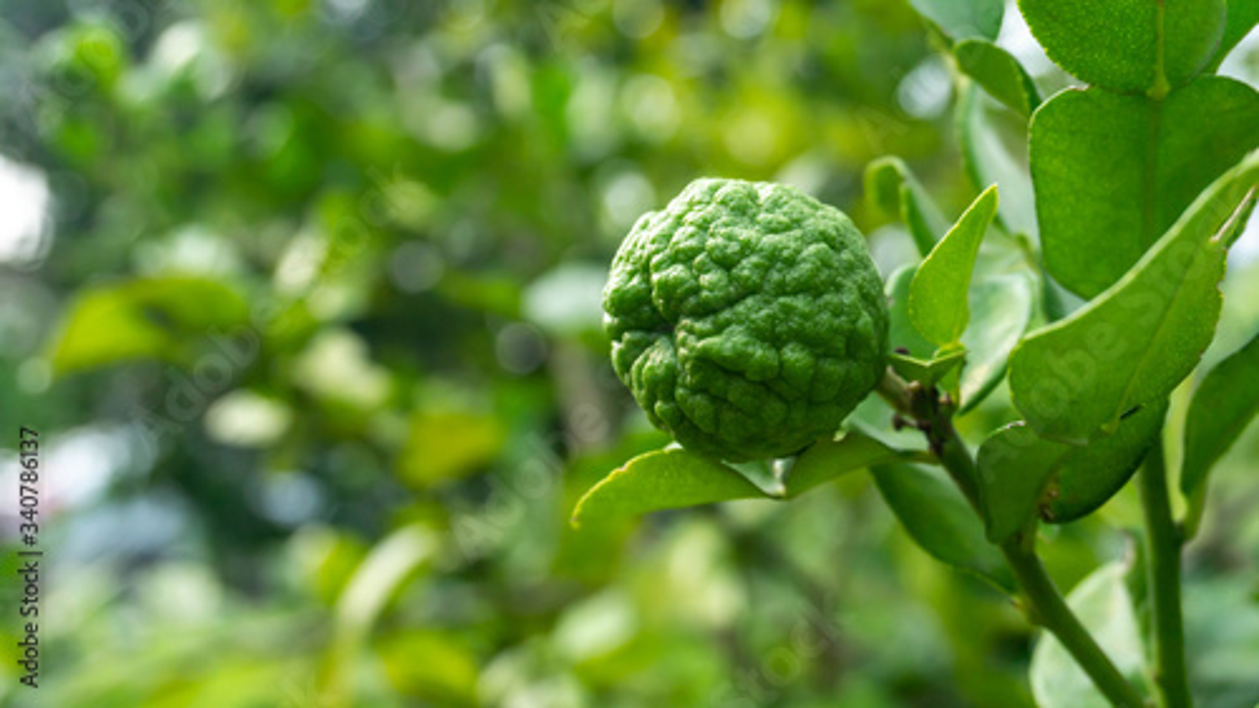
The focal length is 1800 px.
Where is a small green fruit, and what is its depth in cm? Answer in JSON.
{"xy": [746, 318], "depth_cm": 30.1}
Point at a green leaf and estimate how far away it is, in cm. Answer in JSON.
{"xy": [144, 321], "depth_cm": 68.3}
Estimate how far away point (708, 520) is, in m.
0.73
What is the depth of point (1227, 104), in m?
0.30
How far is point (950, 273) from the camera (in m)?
0.30
